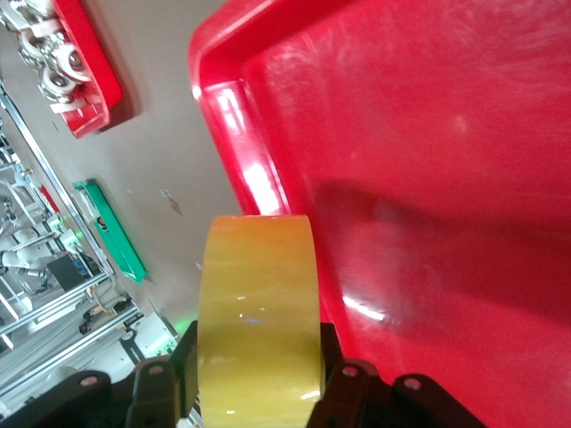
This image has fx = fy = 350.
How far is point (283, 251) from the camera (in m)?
0.142
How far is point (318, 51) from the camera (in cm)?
18.1
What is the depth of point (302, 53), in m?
0.190
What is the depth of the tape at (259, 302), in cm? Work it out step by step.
Actual size ≈ 4.6 cm
Edge pixels: (198, 321), (319, 321)
Size in the image = 319 - 198 = 121 px
Distance = focal length · actual size / size in the image = 350 · 4.6 / 121 = 13.3 cm
